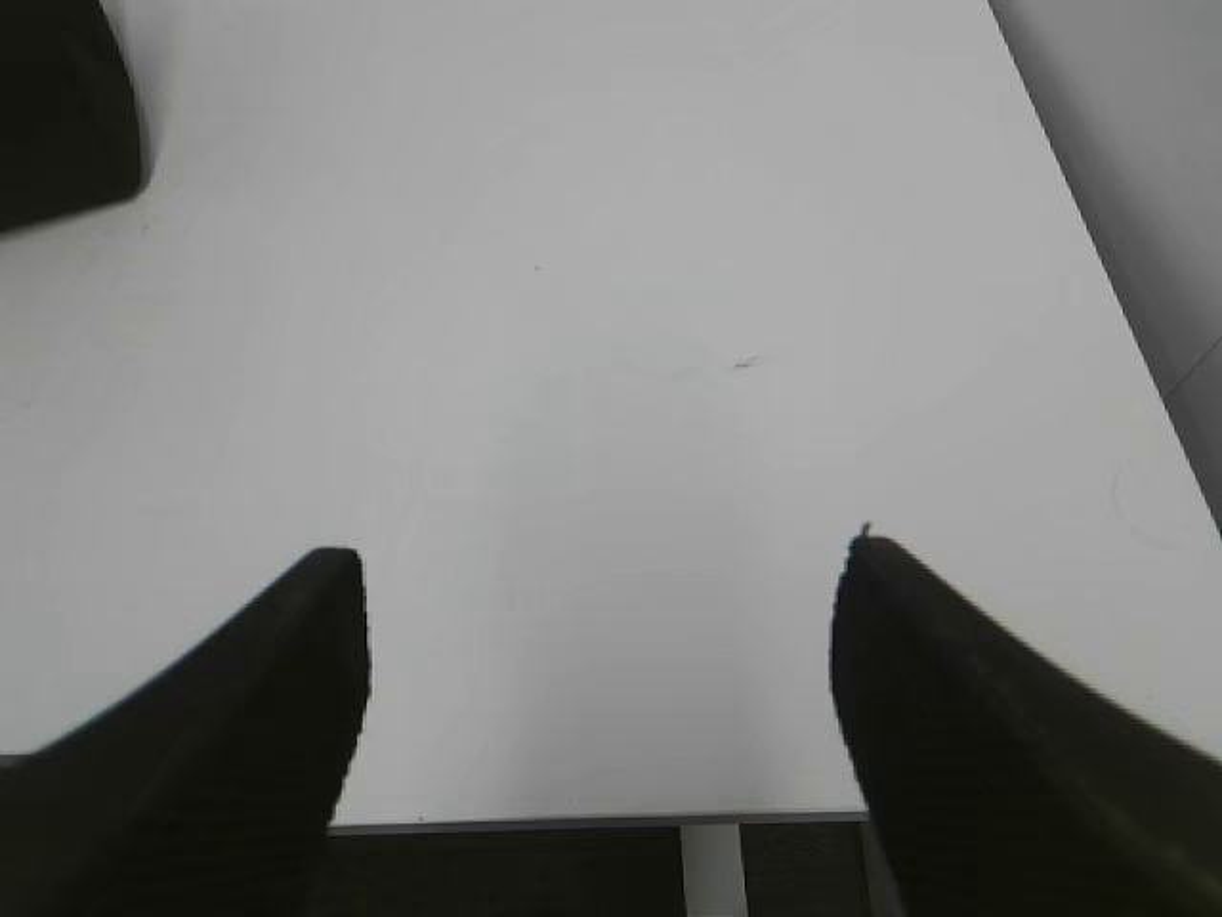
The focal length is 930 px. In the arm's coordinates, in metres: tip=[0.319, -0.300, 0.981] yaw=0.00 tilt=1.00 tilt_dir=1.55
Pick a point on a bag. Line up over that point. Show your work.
Bag: at (60, 115)
Spot straight below the gripper: (581, 866)
Error right in the image ≈ -0.210 m
Error up in the image ≈ 0.271 m
Image right, in the arm's axes = (cos(yaw), sin(yaw)) = (cos(0.00), sin(0.00)) = (1.000, 0.000)
Image up, in the arm's axes = (-sin(yaw), cos(yaw)) = (0.000, 1.000)
Move = error right · image right + error up · image up = -0.210 · (1.000, 0.000) + 0.271 · (0.000, 1.000) = (-0.210, 0.271) m
Target = tip + move = (0.319, -0.300) + (-0.210, 0.271) = (0.109, -0.029) m
Distance to move = √((-0.210)² + 0.271²) = 0.343 m
Lined up before the move (within 0.02 m)? 0.343 ≥ 0.02, so no
